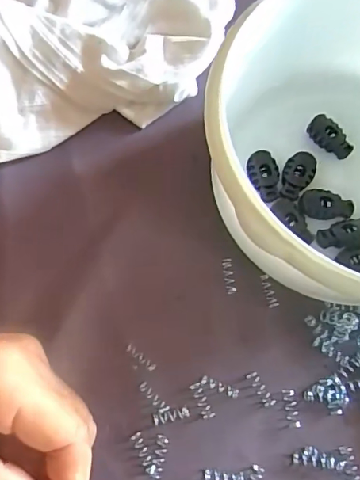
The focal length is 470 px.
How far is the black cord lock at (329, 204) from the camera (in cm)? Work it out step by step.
Edges: (299, 199), (353, 211)
Physical span ~ 3.1 cm
Span in pixels = sqrt((353 - 299)**2 + (211 - 199)**2) = 55 px
Depth = focal length * physical span / span in pixels = 470 * 3.1 / 55 = 26.5 cm
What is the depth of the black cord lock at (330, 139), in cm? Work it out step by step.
Edges: (311, 120), (349, 155)
Physical span ~ 3.0 cm
Span in pixels = sqrt((349 - 311)**2 + (155 - 120)**2) = 52 px
Depth = focal length * physical span / span in pixels = 470 * 3.0 / 52 = 27.1 cm
